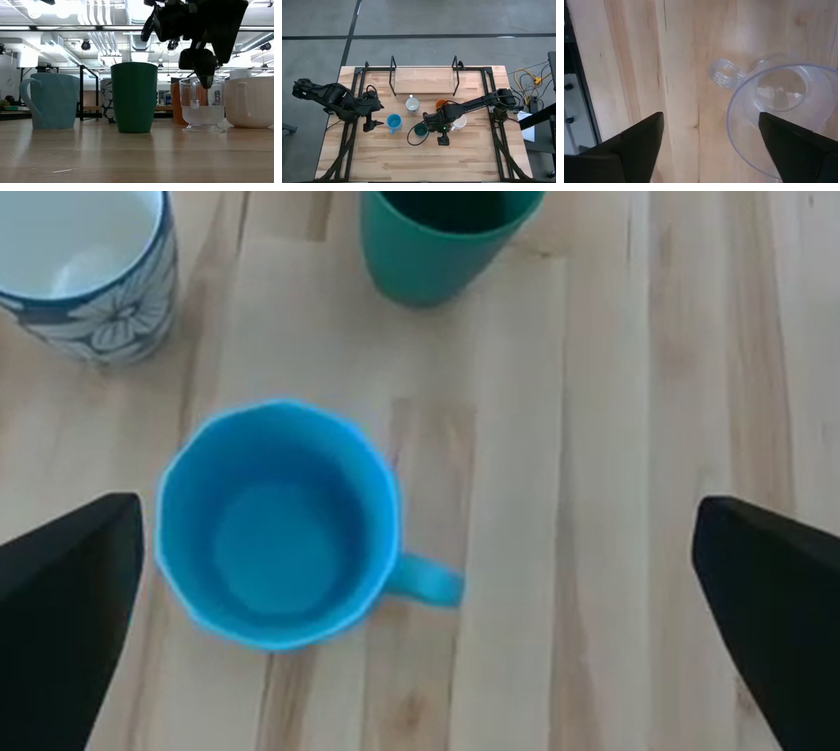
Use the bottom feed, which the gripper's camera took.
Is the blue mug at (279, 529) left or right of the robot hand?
Left!
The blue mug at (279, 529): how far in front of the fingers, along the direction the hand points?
22.5 cm from the fingertips.
